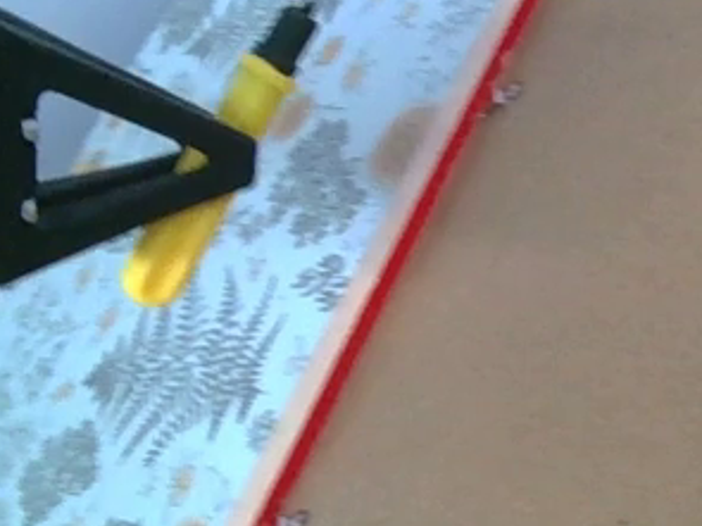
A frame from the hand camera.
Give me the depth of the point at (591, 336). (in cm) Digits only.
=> 29.8
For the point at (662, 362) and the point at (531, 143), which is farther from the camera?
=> point at (531, 143)
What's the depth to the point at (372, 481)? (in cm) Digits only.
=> 34.3
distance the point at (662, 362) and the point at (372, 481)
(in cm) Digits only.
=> 11.4
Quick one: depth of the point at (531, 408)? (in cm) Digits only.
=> 30.3
